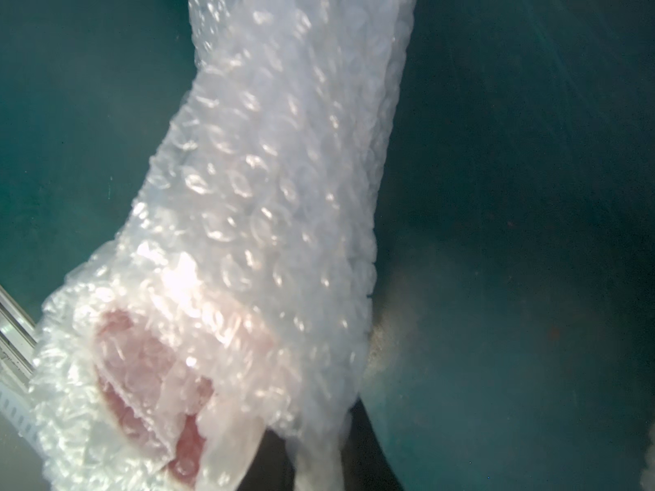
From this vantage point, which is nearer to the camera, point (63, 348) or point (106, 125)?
point (63, 348)

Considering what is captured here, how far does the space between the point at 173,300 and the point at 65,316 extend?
39 mm

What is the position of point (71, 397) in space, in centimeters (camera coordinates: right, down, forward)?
(-8.0, 4.4, 8.2)

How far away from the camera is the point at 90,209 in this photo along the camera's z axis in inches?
7.04

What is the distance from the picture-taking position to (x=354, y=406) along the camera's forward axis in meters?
0.083

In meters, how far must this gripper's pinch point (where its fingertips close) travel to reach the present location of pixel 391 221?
0.084

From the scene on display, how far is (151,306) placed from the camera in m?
0.074

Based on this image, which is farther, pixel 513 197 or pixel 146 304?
pixel 513 197

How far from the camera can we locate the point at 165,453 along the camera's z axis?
0.258ft

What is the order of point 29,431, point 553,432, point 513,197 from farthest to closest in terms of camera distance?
point 29,431 → point 553,432 → point 513,197

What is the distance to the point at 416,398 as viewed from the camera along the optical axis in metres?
0.161

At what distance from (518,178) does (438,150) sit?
0.035 meters

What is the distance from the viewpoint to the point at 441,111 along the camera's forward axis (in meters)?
0.125

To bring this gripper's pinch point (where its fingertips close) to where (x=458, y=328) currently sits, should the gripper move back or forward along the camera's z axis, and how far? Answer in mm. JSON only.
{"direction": "forward", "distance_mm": 50}

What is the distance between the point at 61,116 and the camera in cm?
16.7

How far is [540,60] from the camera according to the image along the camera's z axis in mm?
114

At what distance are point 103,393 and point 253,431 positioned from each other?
4.9cm

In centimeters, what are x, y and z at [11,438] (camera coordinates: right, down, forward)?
(-33.9, 19.3, 27.7)

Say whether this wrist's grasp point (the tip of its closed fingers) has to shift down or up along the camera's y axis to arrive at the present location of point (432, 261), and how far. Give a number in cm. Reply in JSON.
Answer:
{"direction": "up", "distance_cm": 4.1}

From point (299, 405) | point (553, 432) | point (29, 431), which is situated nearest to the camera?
point (299, 405)

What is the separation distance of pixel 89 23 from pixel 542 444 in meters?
0.330

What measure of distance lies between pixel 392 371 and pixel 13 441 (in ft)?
1.351

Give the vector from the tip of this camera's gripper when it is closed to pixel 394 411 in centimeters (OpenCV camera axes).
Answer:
(4.4, 4.2, 6.9)

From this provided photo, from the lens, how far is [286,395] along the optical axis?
7.1cm

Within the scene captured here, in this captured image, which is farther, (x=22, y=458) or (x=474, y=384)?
(x=22, y=458)

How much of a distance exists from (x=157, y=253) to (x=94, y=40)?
16.6cm

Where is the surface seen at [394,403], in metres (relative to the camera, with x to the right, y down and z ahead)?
(0.038, 0.085, 0.165)
